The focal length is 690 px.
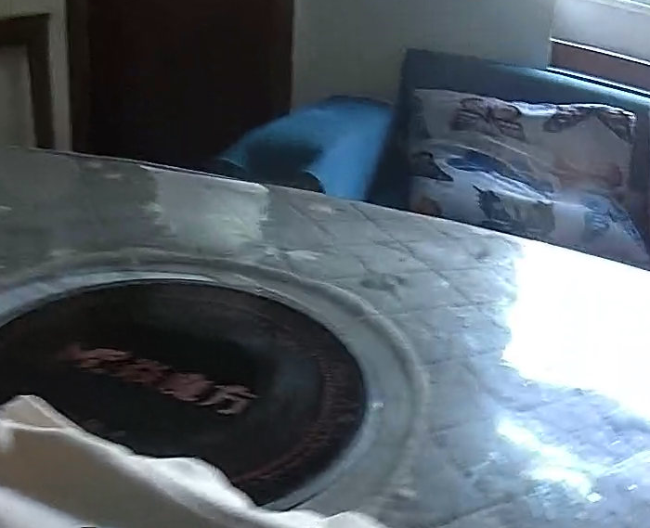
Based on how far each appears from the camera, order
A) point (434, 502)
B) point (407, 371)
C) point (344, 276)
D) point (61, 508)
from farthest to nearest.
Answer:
point (344, 276)
point (407, 371)
point (434, 502)
point (61, 508)

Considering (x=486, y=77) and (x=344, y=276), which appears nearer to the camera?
(x=344, y=276)

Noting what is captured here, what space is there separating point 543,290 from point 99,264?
329 millimetres

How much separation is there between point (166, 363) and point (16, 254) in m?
0.196

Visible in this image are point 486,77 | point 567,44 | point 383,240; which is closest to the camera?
point 383,240

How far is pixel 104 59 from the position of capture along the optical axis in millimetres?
2481

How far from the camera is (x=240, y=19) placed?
232.4cm

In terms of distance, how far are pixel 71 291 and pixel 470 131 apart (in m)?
1.508

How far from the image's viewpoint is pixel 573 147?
1.730 meters

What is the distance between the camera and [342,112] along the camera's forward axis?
5.640 feet

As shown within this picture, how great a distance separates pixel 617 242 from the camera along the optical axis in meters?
1.595

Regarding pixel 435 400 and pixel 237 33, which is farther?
pixel 237 33

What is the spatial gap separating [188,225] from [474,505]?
1.171ft

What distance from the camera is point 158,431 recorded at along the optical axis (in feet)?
1.027

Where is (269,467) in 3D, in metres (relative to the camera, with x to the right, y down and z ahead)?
(-0.024, 0.090, 0.297)

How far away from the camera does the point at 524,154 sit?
174.1cm

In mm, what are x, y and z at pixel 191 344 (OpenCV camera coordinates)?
(-77, 46, 391)

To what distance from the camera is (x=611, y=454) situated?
0.324 metres

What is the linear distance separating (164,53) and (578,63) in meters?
1.461

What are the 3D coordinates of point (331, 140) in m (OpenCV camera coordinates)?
(0.019, -0.262, 1.456)

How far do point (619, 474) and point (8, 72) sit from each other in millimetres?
2558

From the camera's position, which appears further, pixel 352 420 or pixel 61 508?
pixel 352 420

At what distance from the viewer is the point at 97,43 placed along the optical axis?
243.6cm
